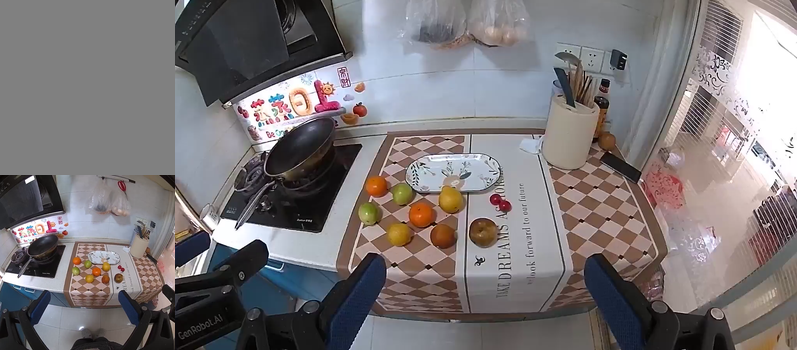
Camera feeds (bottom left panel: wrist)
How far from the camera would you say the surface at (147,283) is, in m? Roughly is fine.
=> 0.52 m
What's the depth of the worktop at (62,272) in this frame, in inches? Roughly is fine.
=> 24 in
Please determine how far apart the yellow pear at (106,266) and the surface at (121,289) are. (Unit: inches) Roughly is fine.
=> 8 in
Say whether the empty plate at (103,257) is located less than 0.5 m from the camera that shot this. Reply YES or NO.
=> NO
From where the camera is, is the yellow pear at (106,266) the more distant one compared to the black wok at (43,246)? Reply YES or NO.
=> NO
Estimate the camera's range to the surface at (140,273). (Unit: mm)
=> 590 mm
